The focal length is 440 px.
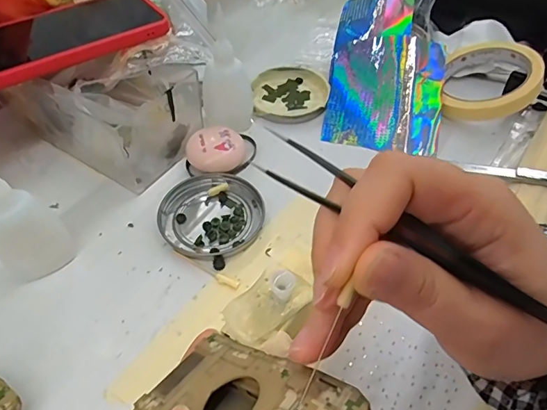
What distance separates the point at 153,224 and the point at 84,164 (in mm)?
97

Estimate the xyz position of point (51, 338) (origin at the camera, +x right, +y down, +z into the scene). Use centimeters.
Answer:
(-14.2, 8.5, 28.3)

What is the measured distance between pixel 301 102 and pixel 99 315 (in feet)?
0.882

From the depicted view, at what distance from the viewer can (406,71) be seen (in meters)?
0.419

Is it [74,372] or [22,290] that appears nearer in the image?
[74,372]

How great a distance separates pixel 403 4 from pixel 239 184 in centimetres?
25.9

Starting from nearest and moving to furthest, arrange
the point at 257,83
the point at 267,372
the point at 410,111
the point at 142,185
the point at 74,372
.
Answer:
the point at 267,372, the point at 74,372, the point at 142,185, the point at 410,111, the point at 257,83

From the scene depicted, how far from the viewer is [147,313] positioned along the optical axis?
29.5 cm

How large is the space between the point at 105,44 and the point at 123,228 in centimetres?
15.4

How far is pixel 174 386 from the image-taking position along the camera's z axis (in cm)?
18.8

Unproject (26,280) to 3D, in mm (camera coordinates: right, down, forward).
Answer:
(-170, 52, 305)

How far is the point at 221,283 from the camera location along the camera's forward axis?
307 millimetres

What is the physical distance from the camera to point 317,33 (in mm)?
526

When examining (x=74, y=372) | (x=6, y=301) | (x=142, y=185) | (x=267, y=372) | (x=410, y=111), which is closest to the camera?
(x=267, y=372)

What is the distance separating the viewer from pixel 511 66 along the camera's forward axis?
43.9cm

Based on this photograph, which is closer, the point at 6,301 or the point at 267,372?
the point at 267,372

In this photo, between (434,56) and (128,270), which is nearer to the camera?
(128,270)

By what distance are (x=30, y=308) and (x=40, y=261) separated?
3.2 cm

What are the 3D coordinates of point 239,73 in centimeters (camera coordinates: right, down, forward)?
(-2.9, -11.2, 37.7)

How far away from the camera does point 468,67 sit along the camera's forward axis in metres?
0.457

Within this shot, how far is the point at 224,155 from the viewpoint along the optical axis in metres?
0.363

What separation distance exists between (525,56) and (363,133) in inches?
6.86

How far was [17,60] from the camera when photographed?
396 millimetres
